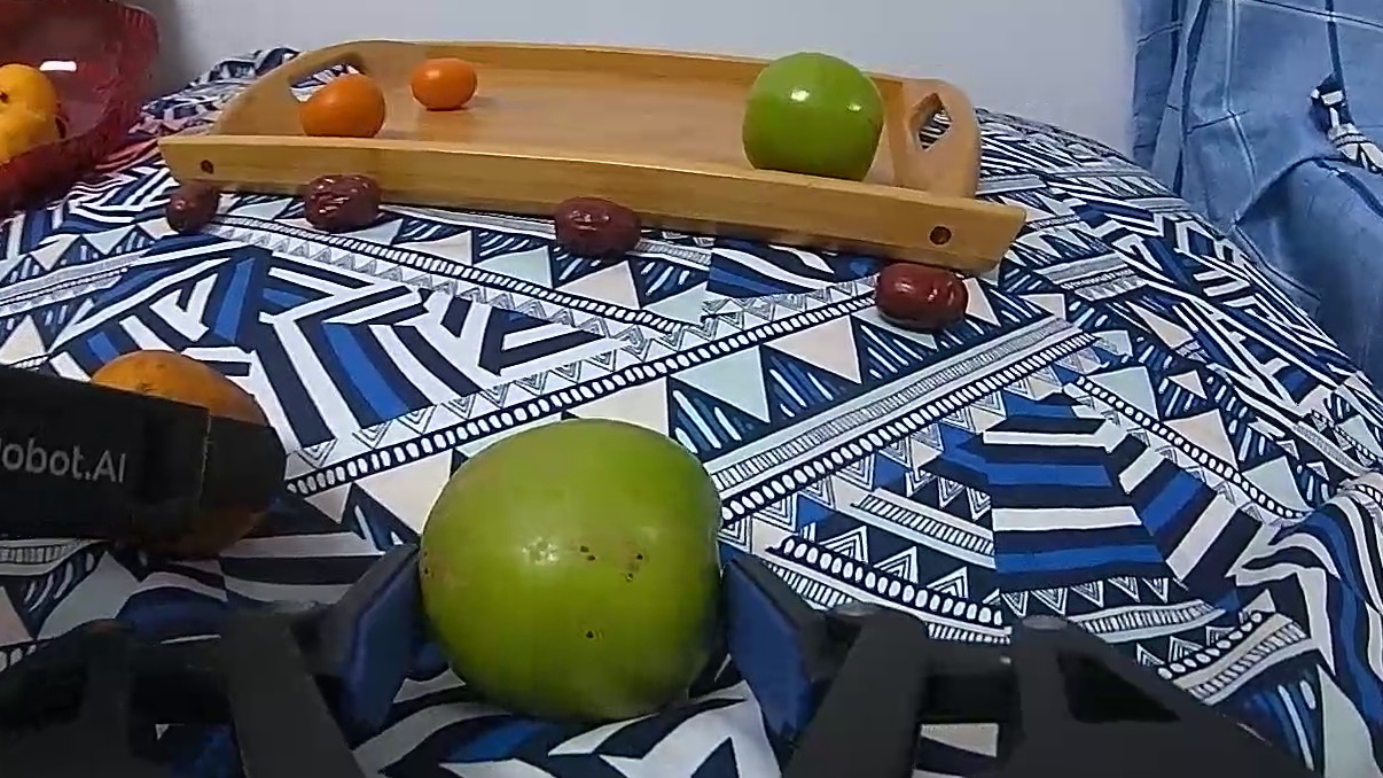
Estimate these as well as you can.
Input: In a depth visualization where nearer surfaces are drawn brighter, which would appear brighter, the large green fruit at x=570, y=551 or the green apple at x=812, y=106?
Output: The large green fruit.
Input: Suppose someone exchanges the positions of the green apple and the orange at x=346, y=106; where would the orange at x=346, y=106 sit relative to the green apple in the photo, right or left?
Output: Right.
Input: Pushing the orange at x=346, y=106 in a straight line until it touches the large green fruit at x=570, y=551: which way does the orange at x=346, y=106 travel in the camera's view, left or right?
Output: Right.
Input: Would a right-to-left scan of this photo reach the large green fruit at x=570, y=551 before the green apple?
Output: No.
